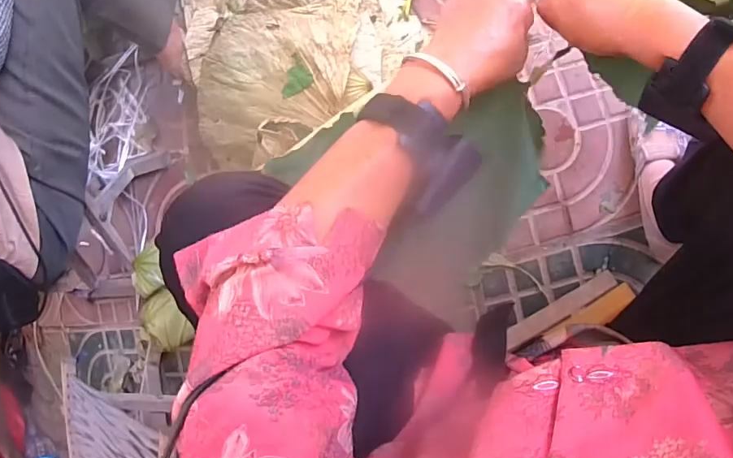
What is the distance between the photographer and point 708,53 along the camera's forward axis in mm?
229

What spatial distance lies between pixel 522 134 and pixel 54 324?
1.03 m

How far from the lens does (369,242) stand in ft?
1.04

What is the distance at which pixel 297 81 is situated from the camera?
726 mm

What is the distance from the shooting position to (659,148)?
0.57 metres

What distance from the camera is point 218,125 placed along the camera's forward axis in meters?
0.78

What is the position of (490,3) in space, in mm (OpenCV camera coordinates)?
(91, -164, 331)

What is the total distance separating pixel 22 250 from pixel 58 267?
63mm

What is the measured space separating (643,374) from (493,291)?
43.1 cm

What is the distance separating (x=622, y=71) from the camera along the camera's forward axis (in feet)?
1.25

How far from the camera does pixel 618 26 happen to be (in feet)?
0.88

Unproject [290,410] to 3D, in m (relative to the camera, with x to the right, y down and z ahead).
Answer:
(-0.039, 0.094, 0.244)

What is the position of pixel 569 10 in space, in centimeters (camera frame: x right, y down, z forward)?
(14.2, -14.8, 30.2)

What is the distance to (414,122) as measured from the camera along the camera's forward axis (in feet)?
1.03

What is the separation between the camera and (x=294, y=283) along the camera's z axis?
0.29 meters
